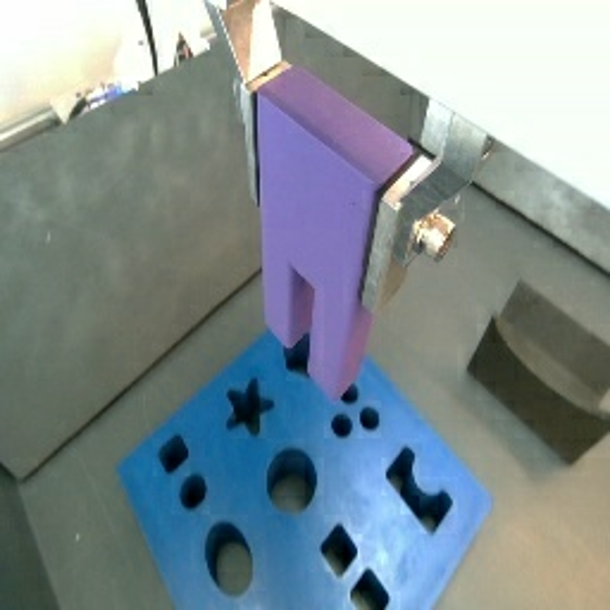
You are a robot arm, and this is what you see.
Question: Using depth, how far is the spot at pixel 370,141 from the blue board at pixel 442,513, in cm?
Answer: 28 cm

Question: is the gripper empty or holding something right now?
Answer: holding something

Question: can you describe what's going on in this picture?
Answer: a gripper with metal jaws is holding a block with two prongs pointing down. below it, a board with variously shaped holes lies on a grey surface, and a dark block with a curved cut-out sits off to the right. grey panels stand around the area, with some clutter visible past them at the top left.

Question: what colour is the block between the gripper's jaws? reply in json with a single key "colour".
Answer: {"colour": "purple"}

